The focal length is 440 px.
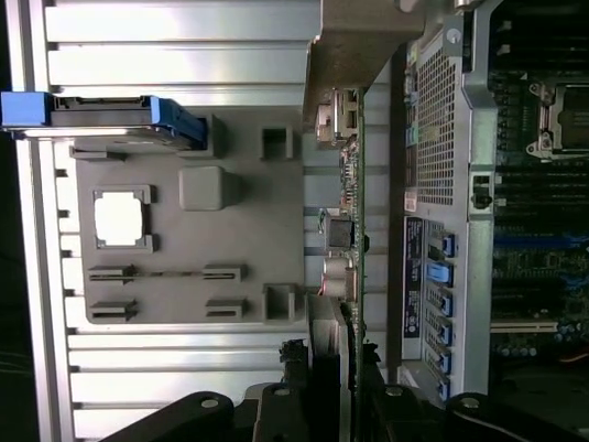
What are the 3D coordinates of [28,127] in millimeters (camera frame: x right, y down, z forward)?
(-163, -57, 269)

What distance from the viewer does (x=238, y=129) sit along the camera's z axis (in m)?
0.419

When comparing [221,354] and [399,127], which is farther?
[221,354]

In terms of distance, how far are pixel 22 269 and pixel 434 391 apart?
131.0 centimetres

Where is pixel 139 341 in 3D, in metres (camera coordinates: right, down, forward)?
(-0.159, 0.123, 0.442)

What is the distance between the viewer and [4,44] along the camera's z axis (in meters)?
1.250

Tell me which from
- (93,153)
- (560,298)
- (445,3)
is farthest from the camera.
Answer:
(560,298)

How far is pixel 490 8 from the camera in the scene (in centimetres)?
26.5

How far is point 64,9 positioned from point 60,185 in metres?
0.167

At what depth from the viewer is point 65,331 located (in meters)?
0.443

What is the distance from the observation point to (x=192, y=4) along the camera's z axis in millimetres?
415

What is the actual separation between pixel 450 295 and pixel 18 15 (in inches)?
18.15

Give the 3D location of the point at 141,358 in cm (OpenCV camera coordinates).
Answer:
(-15.7, 14.2, 44.3)

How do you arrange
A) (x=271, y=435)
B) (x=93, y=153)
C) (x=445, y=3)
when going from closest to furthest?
(x=271, y=435), (x=445, y=3), (x=93, y=153)

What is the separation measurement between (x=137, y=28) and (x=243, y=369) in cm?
35.1

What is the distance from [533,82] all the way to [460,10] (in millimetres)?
175

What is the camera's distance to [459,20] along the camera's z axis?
0.265m

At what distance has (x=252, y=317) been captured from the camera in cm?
43.0

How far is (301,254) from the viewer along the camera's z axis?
0.427m

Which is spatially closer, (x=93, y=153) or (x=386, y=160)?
(x=93, y=153)

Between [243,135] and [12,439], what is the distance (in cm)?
148.4

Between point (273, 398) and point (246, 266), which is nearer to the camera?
point (273, 398)

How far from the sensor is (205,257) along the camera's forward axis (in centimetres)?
42.7
